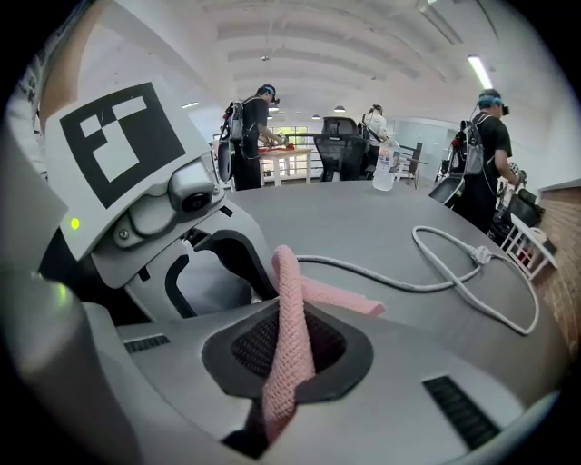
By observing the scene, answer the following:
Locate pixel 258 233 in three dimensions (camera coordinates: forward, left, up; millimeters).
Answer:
(127, 32, -4)

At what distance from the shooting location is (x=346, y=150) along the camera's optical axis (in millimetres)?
1107

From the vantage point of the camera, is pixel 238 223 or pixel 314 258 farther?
pixel 314 258

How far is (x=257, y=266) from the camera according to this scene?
121 mm

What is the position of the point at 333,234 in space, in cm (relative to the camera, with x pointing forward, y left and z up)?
(23.9, -7.5, -0.9)

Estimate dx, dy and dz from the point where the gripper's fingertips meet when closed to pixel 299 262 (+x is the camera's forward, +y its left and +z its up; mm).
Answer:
(84, -17, 6)

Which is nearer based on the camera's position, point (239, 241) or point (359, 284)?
point (239, 241)

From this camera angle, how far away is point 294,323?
0.073 m

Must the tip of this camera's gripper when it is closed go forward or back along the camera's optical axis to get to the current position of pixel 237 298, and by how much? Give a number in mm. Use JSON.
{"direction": "forward", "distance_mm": 39}

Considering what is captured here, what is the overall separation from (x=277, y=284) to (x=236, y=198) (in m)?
0.334

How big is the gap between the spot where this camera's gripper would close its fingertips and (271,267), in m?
0.031

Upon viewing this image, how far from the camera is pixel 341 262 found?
18.1cm

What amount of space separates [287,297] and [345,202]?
0.324m

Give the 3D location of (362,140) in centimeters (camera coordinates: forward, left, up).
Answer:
(97.5, -61.1, 77.0)

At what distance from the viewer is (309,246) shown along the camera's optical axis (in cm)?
21.6

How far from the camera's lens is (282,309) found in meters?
0.084

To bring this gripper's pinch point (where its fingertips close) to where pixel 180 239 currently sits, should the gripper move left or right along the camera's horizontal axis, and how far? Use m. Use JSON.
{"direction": "left", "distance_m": 0.071}

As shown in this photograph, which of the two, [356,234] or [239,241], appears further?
[356,234]

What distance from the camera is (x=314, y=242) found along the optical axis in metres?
0.225

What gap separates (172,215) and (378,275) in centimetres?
22.0

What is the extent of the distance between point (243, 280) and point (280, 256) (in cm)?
8.8

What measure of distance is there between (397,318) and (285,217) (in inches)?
10.01

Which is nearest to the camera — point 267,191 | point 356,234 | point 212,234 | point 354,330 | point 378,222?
point 354,330

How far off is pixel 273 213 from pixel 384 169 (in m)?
0.411

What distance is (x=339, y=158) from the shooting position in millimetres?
1208

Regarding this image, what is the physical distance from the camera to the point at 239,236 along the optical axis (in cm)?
11.4

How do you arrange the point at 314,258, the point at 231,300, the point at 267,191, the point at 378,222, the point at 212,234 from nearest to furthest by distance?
the point at 212,234
the point at 231,300
the point at 314,258
the point at 378,222
the point at 267,191
